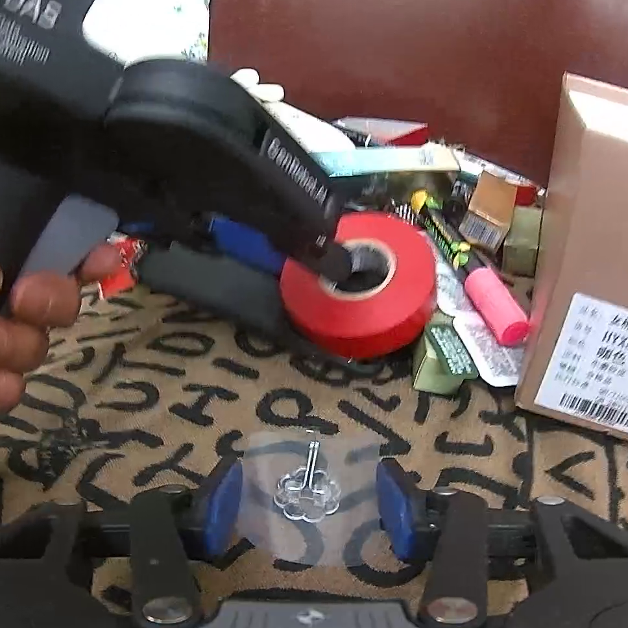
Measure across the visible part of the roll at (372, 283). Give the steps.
Real span: about 6.9 cm
Opposite edges: (306, 335), (426, 242)
Span in pixels = sqrt((426 - 306)^2 + (335 - 242)^2) = 152 px
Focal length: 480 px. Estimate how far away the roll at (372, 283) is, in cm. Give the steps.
Distance = focal length * real span / span in pixels = 480 * 6.9 / 152 = 21.8 cm
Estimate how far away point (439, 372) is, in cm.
20.7
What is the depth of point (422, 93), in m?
0.43
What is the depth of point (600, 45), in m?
0.32
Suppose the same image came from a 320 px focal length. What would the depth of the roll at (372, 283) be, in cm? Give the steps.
Distance = focal length * real span / span in pixels = 320 * 6.9 / 152 = 14.5 cm
